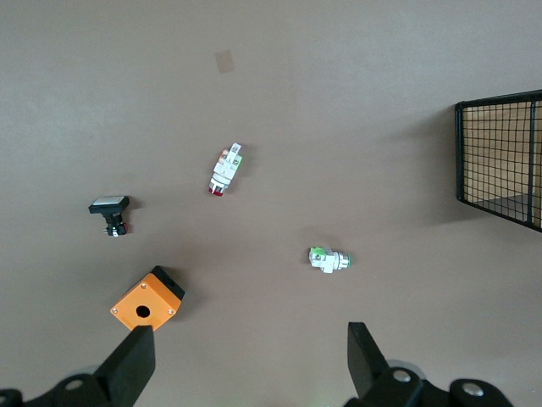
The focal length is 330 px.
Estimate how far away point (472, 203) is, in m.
0.514
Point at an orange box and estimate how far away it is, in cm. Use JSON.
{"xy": [153, 300], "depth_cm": 50.0}
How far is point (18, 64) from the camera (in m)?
0.472
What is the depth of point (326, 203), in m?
0.536
